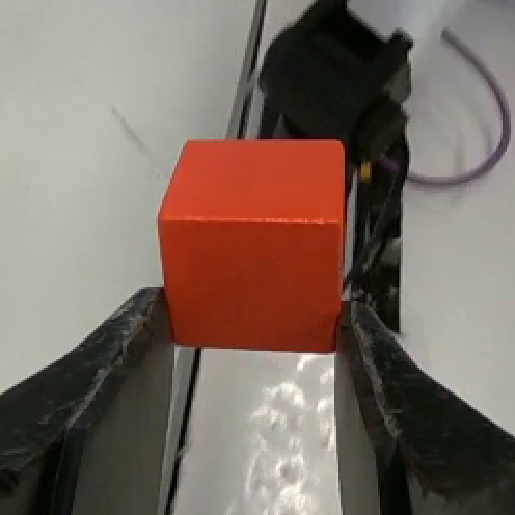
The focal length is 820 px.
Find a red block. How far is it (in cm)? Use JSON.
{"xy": [252, 219], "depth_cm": 13.2}
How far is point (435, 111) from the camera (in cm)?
68.3
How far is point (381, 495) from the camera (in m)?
0.033
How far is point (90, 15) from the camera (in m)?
0.639
